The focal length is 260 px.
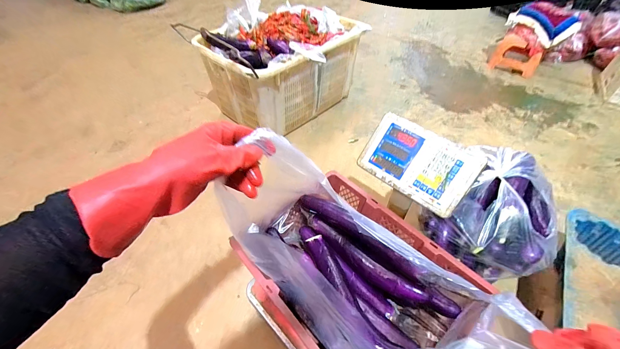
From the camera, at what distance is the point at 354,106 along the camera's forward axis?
4.337ft

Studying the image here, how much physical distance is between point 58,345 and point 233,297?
1.307ft

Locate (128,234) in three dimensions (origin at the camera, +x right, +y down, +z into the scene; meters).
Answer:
(-0.155, 0.051, 0.224)

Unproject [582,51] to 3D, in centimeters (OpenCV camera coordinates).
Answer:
(149.1, -67.2, 144.1)

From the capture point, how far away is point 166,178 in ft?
0.77

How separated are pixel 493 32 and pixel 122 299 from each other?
2483mm

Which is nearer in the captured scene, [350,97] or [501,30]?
[350,97]

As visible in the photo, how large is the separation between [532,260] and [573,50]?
157.9cm

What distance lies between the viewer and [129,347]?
0.63 metres

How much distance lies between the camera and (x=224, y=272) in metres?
0.77

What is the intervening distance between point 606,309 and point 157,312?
1038 millimetres

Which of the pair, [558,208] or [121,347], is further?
[558,208]

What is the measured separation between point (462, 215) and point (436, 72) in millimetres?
1233

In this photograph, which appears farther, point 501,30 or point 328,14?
point 501,30

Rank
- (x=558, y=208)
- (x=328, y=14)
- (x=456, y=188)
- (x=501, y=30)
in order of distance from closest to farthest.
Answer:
(x=456, y=188)
(x=558, y=208)
(x=328, y=14)
(x=501, y=30)

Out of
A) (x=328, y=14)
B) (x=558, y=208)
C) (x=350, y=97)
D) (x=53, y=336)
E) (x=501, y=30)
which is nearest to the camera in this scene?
(x=53, y=336)

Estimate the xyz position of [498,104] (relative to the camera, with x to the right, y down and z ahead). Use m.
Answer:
(0.945, -0.351, 1.321)

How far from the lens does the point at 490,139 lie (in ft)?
3.70

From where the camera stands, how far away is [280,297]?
0.52 metres

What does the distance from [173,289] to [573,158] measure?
1.52 m

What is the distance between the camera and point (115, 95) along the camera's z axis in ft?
4.41

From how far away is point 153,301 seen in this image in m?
0.70

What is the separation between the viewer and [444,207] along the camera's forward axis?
548 millimetres
